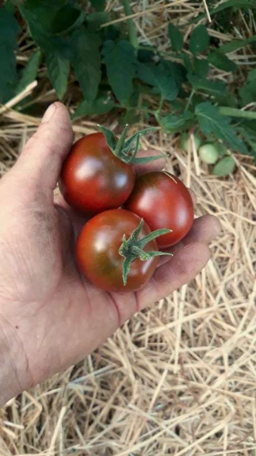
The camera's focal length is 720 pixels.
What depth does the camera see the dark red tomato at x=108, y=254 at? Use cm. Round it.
45 cm or so.
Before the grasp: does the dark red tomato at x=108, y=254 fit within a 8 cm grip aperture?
Yes
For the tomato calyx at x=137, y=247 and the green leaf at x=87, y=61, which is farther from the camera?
The green leaf lies farther out.
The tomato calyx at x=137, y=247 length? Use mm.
It's about 39 mm long.
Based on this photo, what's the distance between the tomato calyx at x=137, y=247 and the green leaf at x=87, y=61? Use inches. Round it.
About 7 in, straight-line.
